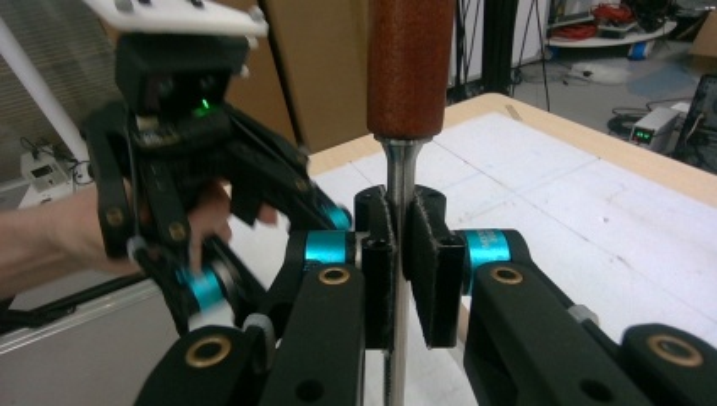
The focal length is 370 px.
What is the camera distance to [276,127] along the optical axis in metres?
1.910

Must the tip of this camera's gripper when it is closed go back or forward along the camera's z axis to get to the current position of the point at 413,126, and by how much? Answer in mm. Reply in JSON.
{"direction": "back", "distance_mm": 27}

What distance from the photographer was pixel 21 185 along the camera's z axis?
222.9cm

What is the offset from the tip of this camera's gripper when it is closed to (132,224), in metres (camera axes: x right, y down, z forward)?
(-0.100, 0.002, 0.034)

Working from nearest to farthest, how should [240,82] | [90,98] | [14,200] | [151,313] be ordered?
[151,313] → [240,82] → [14,200] → [90,98]

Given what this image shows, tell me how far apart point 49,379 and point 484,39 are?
1794mm

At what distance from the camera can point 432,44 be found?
8.0cm

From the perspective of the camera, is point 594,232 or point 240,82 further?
point 240,82

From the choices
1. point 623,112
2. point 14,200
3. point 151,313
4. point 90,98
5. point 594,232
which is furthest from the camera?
point 90,98

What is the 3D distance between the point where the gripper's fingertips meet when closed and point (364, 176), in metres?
0.397

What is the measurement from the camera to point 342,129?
196.7 cm

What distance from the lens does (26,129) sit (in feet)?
6.966

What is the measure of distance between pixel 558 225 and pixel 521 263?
1.140ft

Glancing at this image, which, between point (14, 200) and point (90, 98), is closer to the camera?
point (14, 200)

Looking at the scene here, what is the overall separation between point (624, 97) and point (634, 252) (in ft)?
7.001

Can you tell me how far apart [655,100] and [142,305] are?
8.307ft

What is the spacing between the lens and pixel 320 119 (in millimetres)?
1886

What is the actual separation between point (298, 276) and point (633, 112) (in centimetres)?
230.8

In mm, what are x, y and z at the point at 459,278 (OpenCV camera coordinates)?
(20, 16, 75)

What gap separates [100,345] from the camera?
1148 millimetres

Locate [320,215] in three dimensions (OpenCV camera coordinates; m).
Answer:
(-0.019, 0.007, 0.177)

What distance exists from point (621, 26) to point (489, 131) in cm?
255.3

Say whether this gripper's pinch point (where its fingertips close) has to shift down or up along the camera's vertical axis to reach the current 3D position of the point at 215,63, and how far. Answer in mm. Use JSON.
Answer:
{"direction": "up", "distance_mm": 72}

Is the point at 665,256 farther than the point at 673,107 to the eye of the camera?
No

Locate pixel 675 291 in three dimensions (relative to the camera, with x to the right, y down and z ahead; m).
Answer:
(0.256, 0.073, 0.295)

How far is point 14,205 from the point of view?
6.578 feet

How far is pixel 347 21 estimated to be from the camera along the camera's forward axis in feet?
5.600
